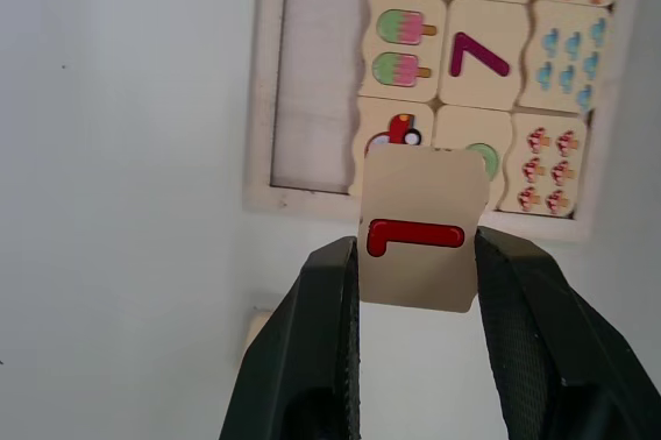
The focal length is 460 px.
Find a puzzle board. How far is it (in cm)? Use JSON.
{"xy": [500, 49], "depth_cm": 15.7}
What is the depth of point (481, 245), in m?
0.09
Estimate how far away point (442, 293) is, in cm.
9.7
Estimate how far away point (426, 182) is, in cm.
9.7
